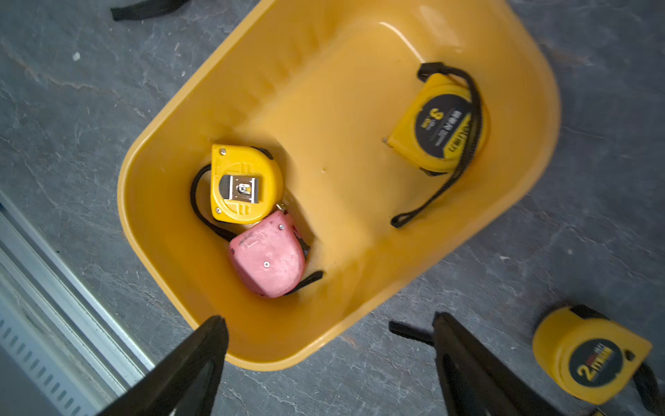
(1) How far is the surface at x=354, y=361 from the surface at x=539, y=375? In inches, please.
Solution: My estimate is 6.1in.
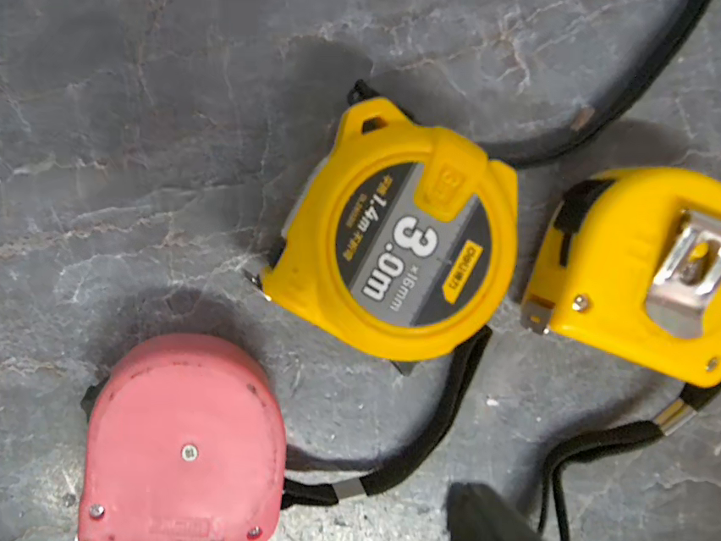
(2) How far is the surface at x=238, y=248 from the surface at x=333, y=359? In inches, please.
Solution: My estimate is 1.8in.
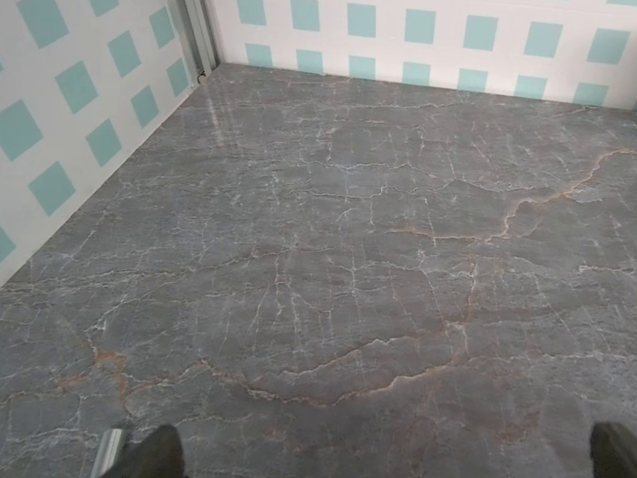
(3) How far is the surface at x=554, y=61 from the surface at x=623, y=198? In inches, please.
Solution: My estimate is 6.7in.
